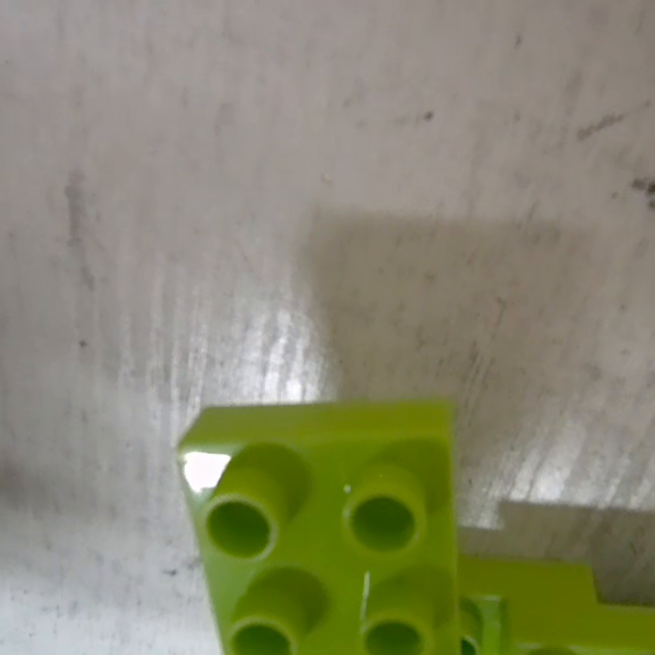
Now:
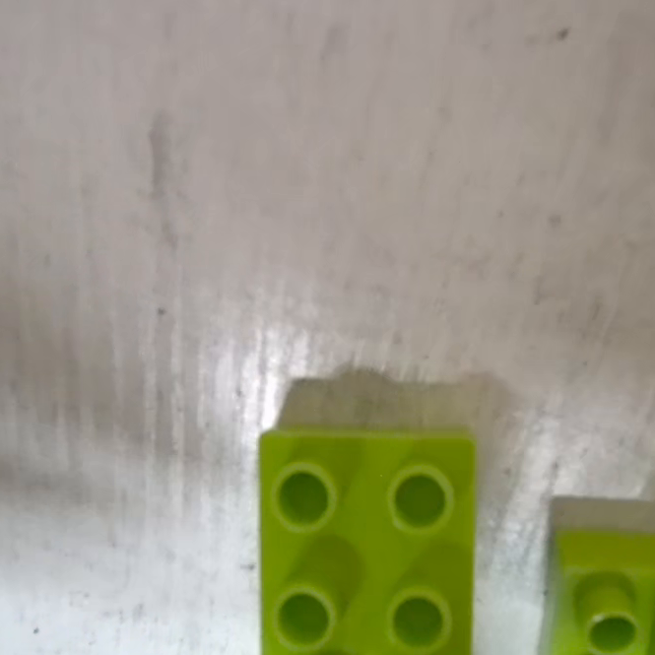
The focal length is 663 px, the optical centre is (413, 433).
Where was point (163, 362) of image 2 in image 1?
[85, 388]
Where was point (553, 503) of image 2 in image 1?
hidden
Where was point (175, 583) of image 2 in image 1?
[103, 583]
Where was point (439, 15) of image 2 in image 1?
[317, 97]
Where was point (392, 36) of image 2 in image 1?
[277, 114]
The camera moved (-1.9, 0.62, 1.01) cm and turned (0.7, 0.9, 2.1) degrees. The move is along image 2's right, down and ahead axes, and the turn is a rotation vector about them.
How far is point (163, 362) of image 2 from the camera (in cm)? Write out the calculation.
In image 1: (85, 388)
Lens distortion: small
With the camera's turn undone = (85, 388) rotated by (-0.7, -0.9, -2.1) degrees = (71, 408)
Shift in x = 71 - 163 = -92 px
Pixels from centre = 71 - 413 = -342 px
Depth = (focal length * move right - pixels from centre * move ahead) / shift = (663 * (-1.9) - (-342) * 1.01) / (-92) = (-1259.7 - (-345.42)) / (-92) = -914.28 / (-92) = 9.9 cm
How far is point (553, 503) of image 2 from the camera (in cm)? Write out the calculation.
In image 1: hidden, so can't triangulate
Estimated depth: about 10.9 cm
